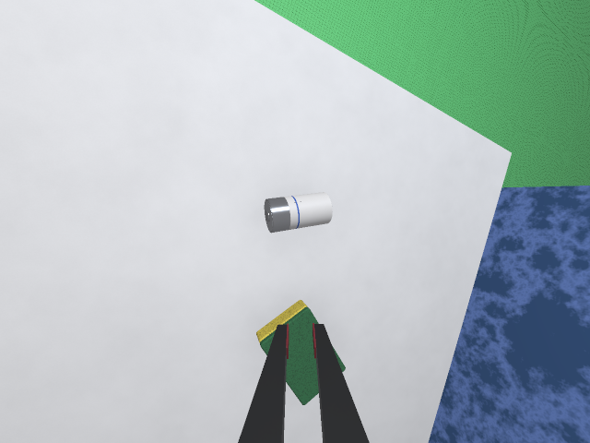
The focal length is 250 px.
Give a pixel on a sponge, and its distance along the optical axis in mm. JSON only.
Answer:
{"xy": [298, 350], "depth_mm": 252}

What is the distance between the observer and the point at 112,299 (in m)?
0.214

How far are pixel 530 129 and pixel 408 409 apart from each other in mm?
1948

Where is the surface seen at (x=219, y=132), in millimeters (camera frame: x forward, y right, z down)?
(230, -70, -83)

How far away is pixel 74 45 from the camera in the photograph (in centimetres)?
18.9

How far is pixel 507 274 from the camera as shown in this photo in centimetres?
50.3

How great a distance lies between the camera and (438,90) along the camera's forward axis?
4.128ft

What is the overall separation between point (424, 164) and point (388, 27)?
1177mm

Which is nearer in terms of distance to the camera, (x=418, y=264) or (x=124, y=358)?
(x=124, y=358)

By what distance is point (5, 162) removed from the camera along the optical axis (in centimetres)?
18.3

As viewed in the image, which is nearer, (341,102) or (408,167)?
(341,102)

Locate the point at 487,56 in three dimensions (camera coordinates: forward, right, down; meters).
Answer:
(1.347, 1.053, -0.901)

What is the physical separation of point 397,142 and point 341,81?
0.323ft

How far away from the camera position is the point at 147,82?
207mm

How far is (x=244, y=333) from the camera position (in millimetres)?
258

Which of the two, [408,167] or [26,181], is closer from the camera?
[26,181]

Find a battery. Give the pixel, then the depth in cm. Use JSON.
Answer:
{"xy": [298, 211], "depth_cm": 22.9}

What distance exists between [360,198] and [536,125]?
2.001 meters

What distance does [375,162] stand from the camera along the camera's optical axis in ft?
0.955
